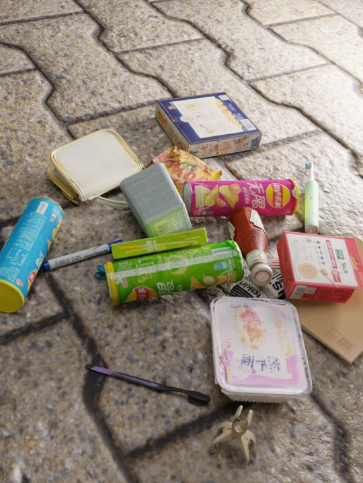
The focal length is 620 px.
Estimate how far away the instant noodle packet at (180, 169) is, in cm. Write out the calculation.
Edges: (164, 150), (216, 180)
Actual size ~ 12.0 cm
Apparent size = sqrt((216 - 164)**2 + (180 - 150)**2) = 60 px
Depth = focal length * actual size / apparent size = 620 * 12.0 / 60 = 124.0 cm
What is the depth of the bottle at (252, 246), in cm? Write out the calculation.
Edges: (239, 208), (266, 284)
Actual size ~ 13.8 cm
Apparent size = sqrt((266 - 239)**2 + (284 - 208)**2) = 81 px
Depth = focal length * actual size / apparent size = 620 * 13.8 / 81 = 105.6 cm
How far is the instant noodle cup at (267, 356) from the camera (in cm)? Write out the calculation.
Edges: (260, 298), (260, 402)
Actual size ~ 15.4 cm
Apparent size = 402 - 298 = 104 px
Depth = focal length * actual size / apparent size = 620 * 15.4 / 104 = 91.8 cm
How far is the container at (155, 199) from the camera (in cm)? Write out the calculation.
Edges: (142, 169), (174, 233)
Actual size ~ 12.7 cm
Apparent size = sqrt((174 - 142)**2 + (233 - 169)**2) = 72 px
Depth = focal length * actual size / apparent size = 620 * 12.7 / 72 = 109.4 cm
